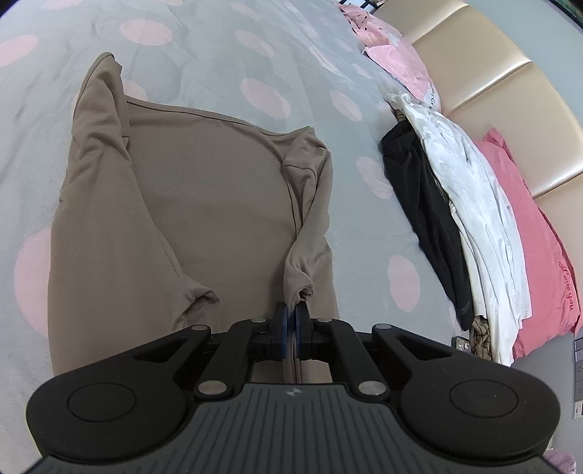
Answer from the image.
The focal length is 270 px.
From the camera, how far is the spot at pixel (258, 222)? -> 0.216m
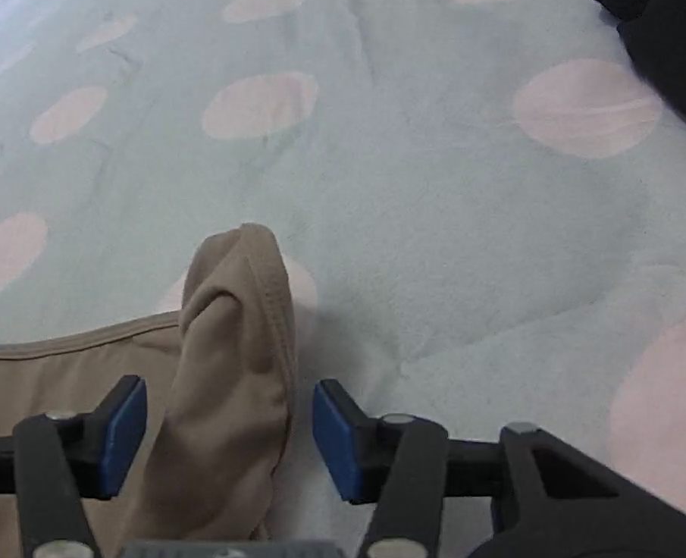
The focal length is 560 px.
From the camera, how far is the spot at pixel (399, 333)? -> 0.197m
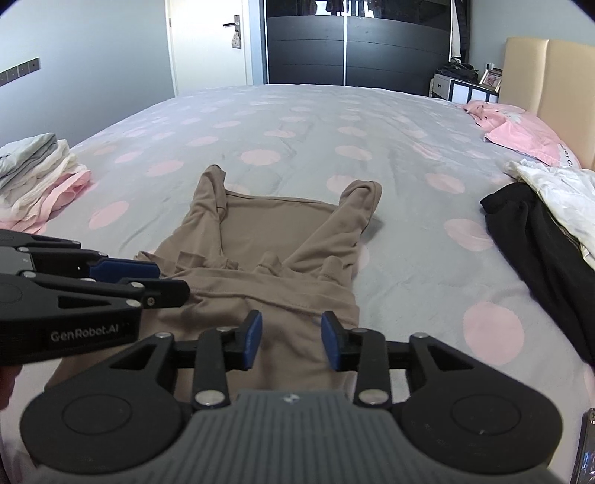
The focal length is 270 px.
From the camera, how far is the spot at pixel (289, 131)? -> 0.613m
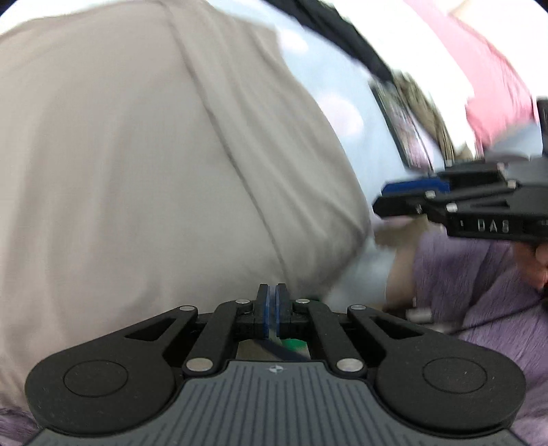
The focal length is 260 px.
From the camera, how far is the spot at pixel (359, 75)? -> 0.348m
